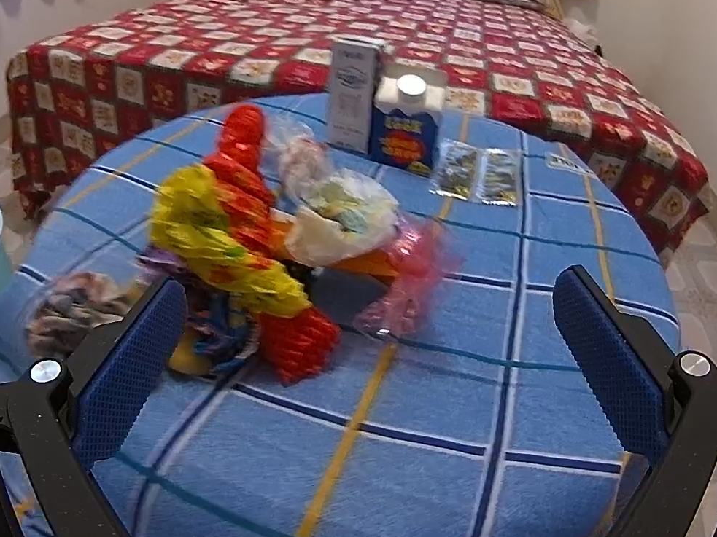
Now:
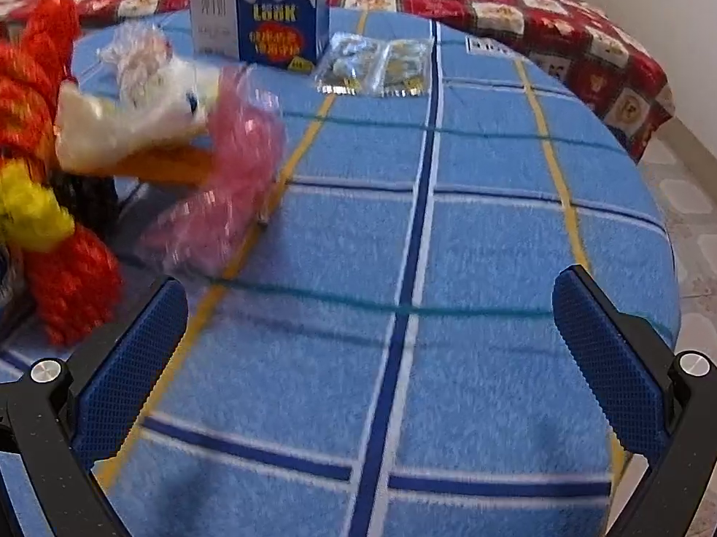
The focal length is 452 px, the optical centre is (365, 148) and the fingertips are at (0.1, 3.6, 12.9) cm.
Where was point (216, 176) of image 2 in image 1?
[405, 277]
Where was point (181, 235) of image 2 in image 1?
[386, 315]
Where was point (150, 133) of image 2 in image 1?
[369, 249]
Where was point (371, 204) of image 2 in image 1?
[484, 292]
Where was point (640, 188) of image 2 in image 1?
[664, 291]
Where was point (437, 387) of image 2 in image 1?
[529, 408]
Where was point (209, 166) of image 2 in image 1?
[399, 270]
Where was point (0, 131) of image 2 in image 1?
[238, 228]
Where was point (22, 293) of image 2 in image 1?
[259, 345]
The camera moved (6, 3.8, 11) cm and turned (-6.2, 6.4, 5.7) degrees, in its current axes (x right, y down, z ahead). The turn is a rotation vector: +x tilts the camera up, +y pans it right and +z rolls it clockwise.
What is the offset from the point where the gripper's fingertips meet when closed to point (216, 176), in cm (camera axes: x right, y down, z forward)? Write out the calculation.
In image 1: (405, 277)
Lens distortion: small
With the camera's turn undone = (405, 277) rotated by (6.2, -6.4, -5.7) degrees = (364, 223)
Disparity in x = 364 - 216 = 148 px
Pixels from centre = 364 - 365 = -1 px
Depth = (focal length * move right - pixels from centre * move ahead) / disparity = (452 * 6 - (-1) * 11) / 148 = (2712 - (-11)) / 148 = 2723 / 148 = 18.4 cm
Right of the camera ≈ -6.3 cm
Down from the camera ≈ 1.2 cm
Offset = (right, down, depth) - fingertips = (-6.3, 1.2, 18.4) - (0.1, 3.6, 12.9) = (-6.4, -2.4, 5.5) cm
Between the fingers? no
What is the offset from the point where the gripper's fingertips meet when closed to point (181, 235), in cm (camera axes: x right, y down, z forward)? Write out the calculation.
In image 1: (386, 315)
Lens distortion: too large to triangulate
Depth ≈ 15.9 cm
Right of the camera ≈ -7.0 cm
Down from the camera ≈ 3.3 cm
Offset = (right, down, depth) - fingertips = (-7.0, 3.3, 15.9) - (0.1, 3.6, 12.9) = (-7.1, -0.3, 3.0) cm
Between the fingers? no
